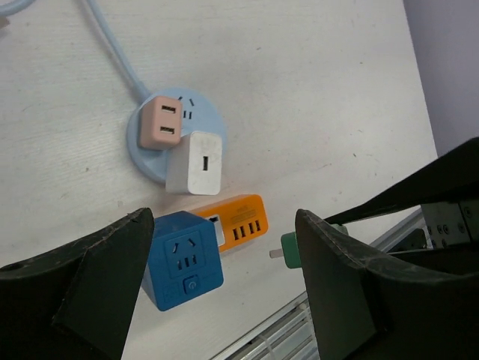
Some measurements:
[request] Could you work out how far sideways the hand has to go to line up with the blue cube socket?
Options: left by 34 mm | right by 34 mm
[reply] left by 34 mm
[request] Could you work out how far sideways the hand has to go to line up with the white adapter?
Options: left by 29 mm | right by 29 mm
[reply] left by 29 mm
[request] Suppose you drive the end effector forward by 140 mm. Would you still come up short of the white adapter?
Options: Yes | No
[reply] No
